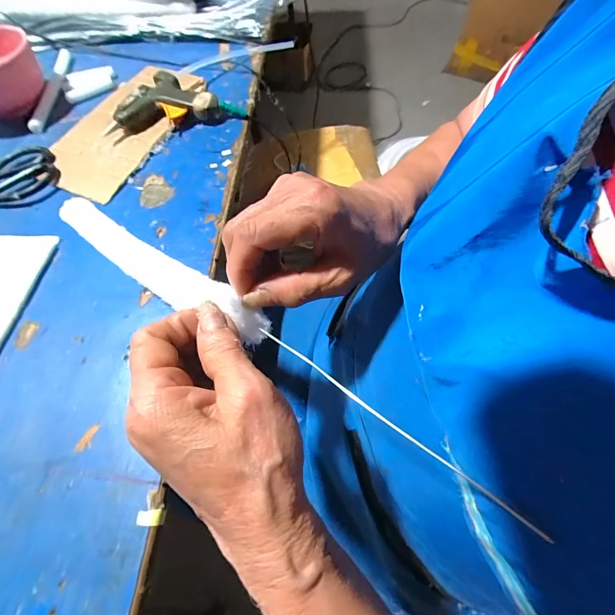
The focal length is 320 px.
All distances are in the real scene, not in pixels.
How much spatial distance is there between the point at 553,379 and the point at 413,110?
5.490 feet

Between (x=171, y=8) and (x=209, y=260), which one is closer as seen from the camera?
(x=209, y=260)

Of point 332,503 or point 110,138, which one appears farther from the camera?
point 110,138

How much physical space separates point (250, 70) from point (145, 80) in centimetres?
17.3

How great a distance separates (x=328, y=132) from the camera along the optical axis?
2.508 ft

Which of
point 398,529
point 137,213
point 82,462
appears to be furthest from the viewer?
point 137,213

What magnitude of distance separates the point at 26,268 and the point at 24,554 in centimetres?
27.9

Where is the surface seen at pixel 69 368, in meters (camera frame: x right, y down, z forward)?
(-0.223, 0.057, 0.299)

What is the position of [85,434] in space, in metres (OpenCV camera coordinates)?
(-0.187, 0.107, 0.269)

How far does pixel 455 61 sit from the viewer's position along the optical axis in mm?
1503

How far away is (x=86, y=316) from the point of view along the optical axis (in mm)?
326

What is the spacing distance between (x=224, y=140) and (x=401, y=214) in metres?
0.34

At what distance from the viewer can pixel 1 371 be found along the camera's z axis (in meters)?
0.30

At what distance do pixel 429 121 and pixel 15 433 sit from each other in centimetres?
174.5

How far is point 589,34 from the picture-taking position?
6.01 inches

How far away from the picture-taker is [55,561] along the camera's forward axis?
0.23 meters

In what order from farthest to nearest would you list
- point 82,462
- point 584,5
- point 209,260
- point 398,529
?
point 209,260 > point 82,462 > point 398,529 > point 584,5

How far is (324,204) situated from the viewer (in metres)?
0.15

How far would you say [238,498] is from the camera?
0.12 m

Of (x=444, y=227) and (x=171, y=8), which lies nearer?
(x=444, y=227)

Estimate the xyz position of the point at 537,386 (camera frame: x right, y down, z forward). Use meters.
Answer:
(0.086, 0.030, 0.120)

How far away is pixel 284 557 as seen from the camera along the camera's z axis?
0.392 feet

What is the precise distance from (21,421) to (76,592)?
0.14 meters
